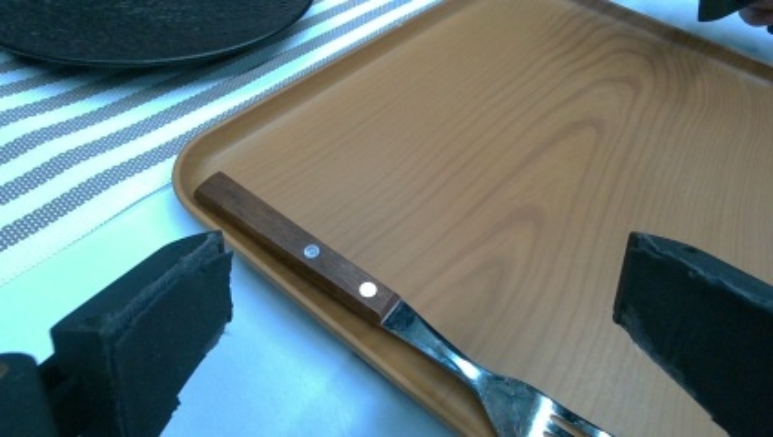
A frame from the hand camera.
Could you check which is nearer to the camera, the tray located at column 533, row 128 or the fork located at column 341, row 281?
Going with the fork.
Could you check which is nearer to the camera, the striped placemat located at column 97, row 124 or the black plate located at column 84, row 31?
Going with the striped placemat.
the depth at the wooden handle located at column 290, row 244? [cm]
About 15.6 centimetres from the camera.
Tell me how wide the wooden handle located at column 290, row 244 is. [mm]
Probably around 15 millimetres.
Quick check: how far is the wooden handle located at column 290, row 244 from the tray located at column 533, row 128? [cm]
I get 16.3 centimetres.
